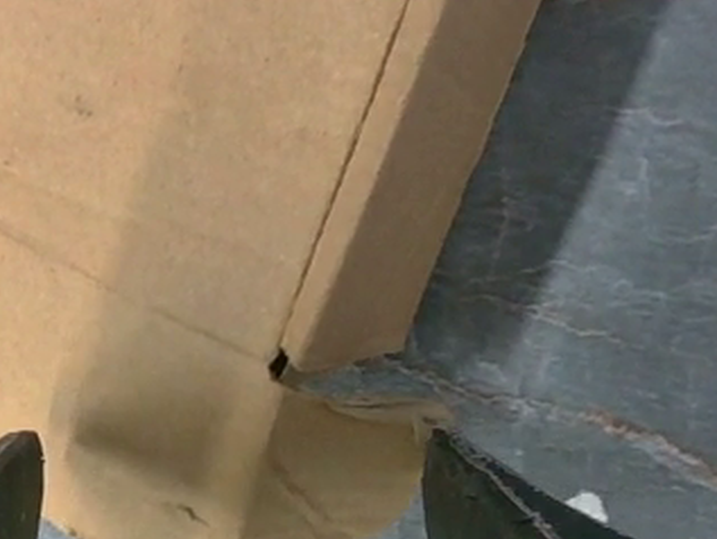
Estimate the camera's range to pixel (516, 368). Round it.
About 7 in
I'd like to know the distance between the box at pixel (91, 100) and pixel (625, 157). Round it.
About 4 in
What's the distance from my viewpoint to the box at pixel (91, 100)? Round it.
About 6 in
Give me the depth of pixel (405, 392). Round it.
About 7 in
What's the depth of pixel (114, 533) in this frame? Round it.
About 6 in
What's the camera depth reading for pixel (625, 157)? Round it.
About 7 in
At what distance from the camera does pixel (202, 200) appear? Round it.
About 5 in
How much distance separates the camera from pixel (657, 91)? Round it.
About 6 in
